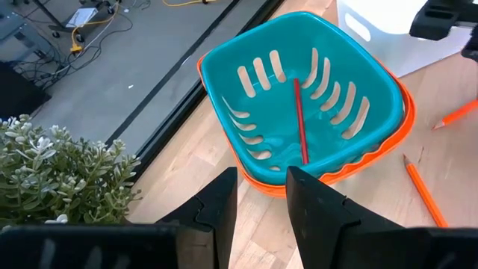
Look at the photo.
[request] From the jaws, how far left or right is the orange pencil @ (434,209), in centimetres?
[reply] 18.0 centimetres right
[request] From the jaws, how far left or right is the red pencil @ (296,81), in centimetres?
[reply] 7.4 centimetres right
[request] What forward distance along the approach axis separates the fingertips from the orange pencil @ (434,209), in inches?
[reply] 4.0 inches
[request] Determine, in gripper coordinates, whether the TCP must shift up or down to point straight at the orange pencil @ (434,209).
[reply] down
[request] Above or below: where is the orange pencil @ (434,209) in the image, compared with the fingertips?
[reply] below
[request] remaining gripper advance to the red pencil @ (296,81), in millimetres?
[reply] 286 millimetres
